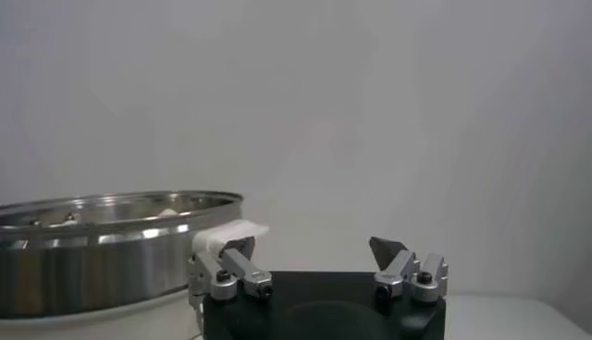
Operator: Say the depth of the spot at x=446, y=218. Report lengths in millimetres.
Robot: The distance between the lens and the spot at x=446, y=218 is 577 mm.
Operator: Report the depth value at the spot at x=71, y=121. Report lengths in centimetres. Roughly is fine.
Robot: The camera is separated from the spot at x=71, y=121 by 60 cm.
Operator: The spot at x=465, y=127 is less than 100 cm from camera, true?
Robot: Yes
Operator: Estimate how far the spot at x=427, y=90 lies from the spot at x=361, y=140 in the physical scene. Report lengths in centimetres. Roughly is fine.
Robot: As the crow flies, the spot at x=361, y=140 to the spot at x=427, y=90 is 15 cm.
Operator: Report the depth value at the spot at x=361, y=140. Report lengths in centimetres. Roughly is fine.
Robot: The estimated depth of the spot at x=361, y=140 from the camera is 58 cm.
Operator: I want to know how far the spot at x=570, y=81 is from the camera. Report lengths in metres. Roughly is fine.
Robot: From where the picture was taken, the spot at x=570, y=81 is about 0.53 m away.
